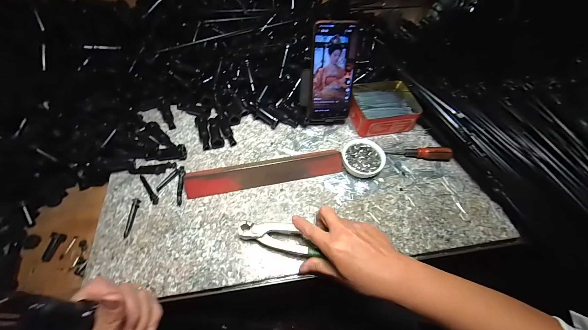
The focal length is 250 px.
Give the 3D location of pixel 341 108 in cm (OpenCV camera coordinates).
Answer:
(9.0, -10.8, 48.1)

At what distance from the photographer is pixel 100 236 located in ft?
1.19

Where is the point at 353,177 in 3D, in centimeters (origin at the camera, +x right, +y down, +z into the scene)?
(10.4, 2.2, 44.2)

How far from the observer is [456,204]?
1.397ft

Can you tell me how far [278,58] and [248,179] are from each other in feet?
0.83

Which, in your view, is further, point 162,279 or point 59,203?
point 59,203

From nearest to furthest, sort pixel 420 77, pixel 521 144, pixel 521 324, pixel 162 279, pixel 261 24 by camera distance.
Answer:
pixel 521 324
pixel 162 279
pixel 521 144
pixel 420 77
pixel 261 24

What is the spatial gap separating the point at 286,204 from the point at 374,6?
53.5 cm

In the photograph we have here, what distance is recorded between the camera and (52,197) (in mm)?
413

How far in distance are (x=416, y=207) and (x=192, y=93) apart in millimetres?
470

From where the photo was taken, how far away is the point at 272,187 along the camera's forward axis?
423 mm

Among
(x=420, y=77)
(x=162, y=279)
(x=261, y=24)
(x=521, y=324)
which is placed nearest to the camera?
(x=521, y=324)

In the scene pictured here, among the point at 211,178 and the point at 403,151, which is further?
the point at 403,151

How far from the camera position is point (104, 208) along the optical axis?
38.5 centimetres

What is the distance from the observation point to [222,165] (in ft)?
1.45

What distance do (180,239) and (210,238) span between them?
0.04 metres

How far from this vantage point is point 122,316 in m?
0.21

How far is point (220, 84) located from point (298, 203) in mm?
295

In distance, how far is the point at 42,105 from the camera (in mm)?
408

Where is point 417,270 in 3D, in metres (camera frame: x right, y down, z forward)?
(0.138, 0.118, 0.282)

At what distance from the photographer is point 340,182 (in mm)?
435

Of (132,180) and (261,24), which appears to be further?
(261,24)

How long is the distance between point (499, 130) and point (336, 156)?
265 millimetres
